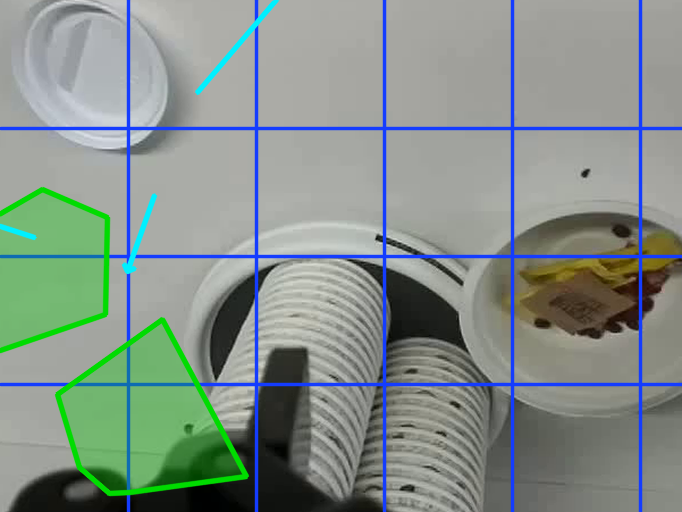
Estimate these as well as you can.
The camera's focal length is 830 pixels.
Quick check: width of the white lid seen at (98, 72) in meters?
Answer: 0.093 meters
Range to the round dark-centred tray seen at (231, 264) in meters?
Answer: 0.540 meters
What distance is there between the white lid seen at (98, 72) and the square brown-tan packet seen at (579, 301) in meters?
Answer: 0.326 meters
